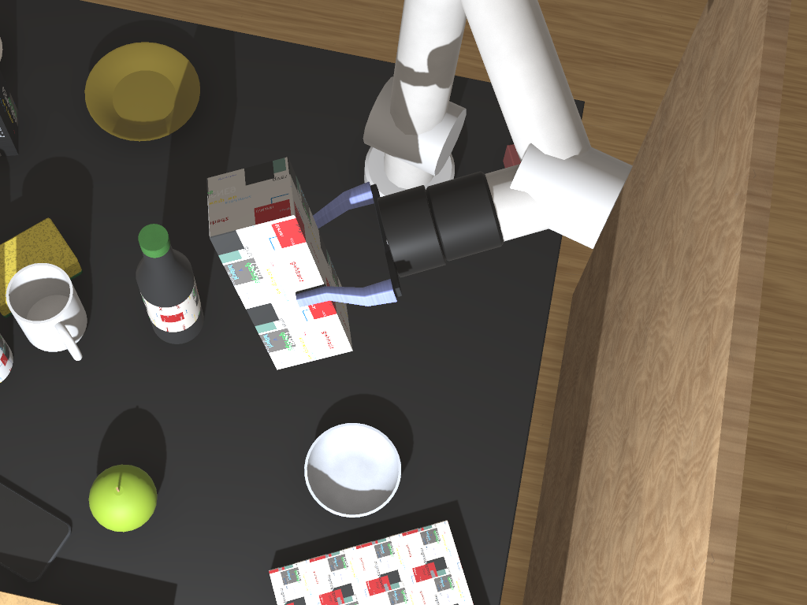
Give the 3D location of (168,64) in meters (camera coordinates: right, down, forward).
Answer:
(-0.295, -0.299, 1.637)

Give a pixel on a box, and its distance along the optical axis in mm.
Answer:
(277,261), 1149 mm

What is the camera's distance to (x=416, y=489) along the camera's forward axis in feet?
4.799

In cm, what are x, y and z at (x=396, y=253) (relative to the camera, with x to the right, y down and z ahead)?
(-0.6, -4.4, 117.1)

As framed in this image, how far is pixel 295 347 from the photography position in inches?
48.94

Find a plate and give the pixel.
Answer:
(142, 91)

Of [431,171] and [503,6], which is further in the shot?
[431,171]

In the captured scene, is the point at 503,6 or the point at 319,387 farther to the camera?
the point at 319,387

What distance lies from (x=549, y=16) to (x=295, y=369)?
1.201m

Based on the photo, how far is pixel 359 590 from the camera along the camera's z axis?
1.396 m

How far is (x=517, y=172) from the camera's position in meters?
1.161

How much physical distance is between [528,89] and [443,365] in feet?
1.499

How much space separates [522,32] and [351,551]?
23.42 inches

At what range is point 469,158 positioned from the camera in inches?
63.88

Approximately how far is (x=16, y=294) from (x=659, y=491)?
0.745m

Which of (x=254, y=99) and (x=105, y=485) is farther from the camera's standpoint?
(x=254, y=99)

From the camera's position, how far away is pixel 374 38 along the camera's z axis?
2.419 metres

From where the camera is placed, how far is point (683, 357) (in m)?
1.174

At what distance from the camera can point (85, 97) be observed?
1.603 meters
